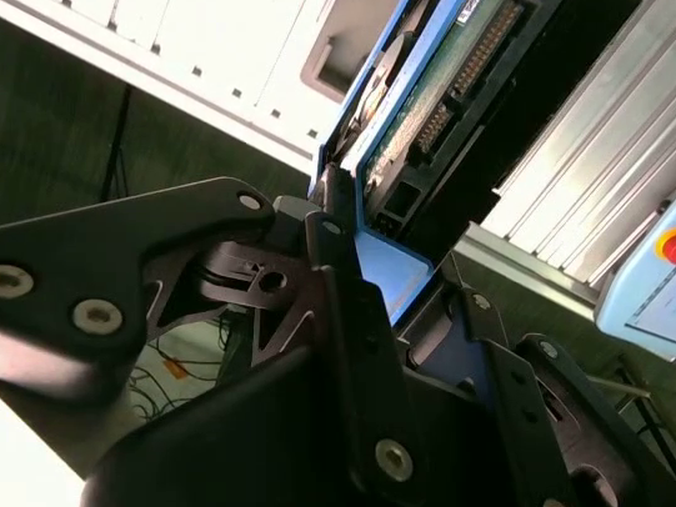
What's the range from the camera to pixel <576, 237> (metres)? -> 0.534m
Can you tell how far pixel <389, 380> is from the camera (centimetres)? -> 8.0cm
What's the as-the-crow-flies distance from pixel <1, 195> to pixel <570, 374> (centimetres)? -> 165.4cm
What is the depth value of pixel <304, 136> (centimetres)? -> 48.4cm
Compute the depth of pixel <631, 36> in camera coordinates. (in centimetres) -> 42.9cm
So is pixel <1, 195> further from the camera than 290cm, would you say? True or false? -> false
